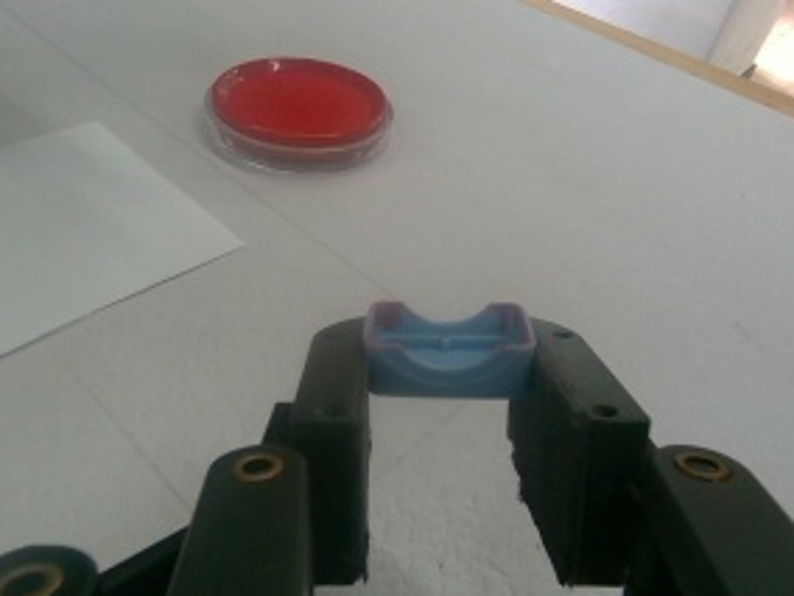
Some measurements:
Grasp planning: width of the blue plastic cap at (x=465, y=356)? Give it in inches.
0.4in
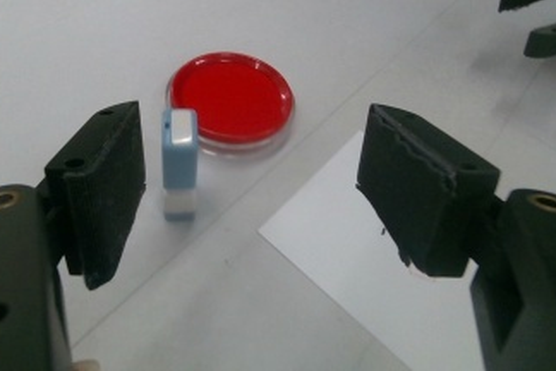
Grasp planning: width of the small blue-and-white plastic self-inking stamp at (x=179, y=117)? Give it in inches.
0.6in
